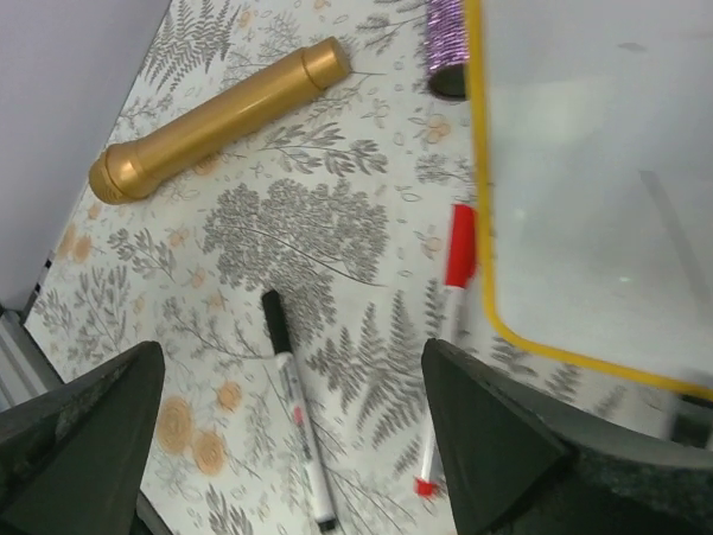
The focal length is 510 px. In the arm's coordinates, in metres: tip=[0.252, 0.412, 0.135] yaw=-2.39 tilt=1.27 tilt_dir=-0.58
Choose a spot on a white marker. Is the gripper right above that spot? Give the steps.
White marker: pixel (322, 504)
Where the gripper would land: (455, 393)
Error right in the picture ≈ -0.075 m
Error up in the picture ≈ -0.053 m
Picture right, in the arm's axes = (cos(yaw), sin(yaw)) = (cos(-2.39), sin(-2.39)) = (-0.731, -0.683)
Picture up, in the arm's axes = (-sin(yaw), cos(yaw)) = (0.683, -0.731)
Move = error right × picture right + error up × picture up = -0.075 × (-0.731, -0.683) + (-0.053) × (0.683, -0.731) = (0.019, 0.090) m
Goal = tip + move = (0.252, 0.412) + (0.019, 0.090) = (0.271, 0.502) m
Distance to move = √(0.019² + 0.090²) = 0.092 m
Lined up (within 0.02 m)? 0.092 ≥ 0.02, so no
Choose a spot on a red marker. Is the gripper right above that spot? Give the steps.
Red marker: pixel (462, 263)
Where the gripper would land: (455, 393)
Error right in the picture ≈ 0.013 m
Error up in the picture ≈ 0.061 m
Picture right, in the arm's axes = (cos(yaw), sin(yaw)) = (cos(-2.39), sin(-2.39)) = (-0.731, -0.683)
Picture up, in the arm's axes = (-sin(yaw), cos(yaw)) = (0.683, -0.731)
Move = error right × picture right + error up × picture up = 0.013 × (-0.731, -0.683) + 0.061 × (0.683, -0.731) = (0.032, -0.053) m
Goal = tip + move = (0.252, 0.412) + (0.032, -0.053) = (0.284, 0.359) m
Distance to move = √(0.032² + (-0.053)²) = 0.062 m
Lined up (within 0.02 m)? 0.062 ≥ 0.02, so no
